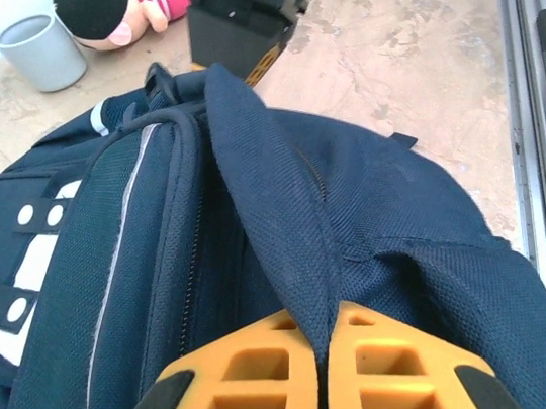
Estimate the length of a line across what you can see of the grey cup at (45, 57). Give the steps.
Physical size ~ 9.6 cm
Edge pixels: (19, 21), (66, 86)
Size in the image = sqrt((66 - 19)**2 + (86 - 21)**2) = 80 px
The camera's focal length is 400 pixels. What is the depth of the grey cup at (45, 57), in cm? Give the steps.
Distance = focal length * physical size / size in the image = 400 * 9.6 / 80 = 48.0 cm
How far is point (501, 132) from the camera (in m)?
0.365
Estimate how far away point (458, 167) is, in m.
0.349
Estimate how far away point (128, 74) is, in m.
0.513
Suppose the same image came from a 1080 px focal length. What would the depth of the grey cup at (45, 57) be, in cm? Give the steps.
Distance = focal length * physical size / size in the image = 1080 * 9.6 / 80 = 129.6 cm
